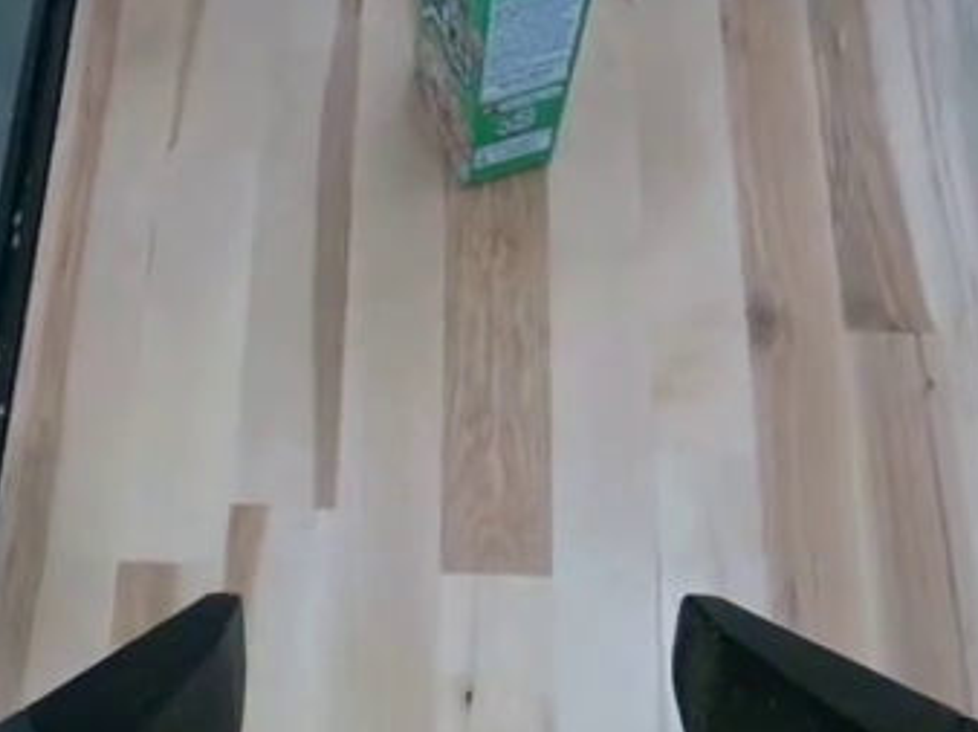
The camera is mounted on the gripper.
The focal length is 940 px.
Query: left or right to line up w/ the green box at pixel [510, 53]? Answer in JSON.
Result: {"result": "right"}
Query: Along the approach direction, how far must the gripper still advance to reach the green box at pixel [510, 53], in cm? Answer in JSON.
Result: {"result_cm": 29}
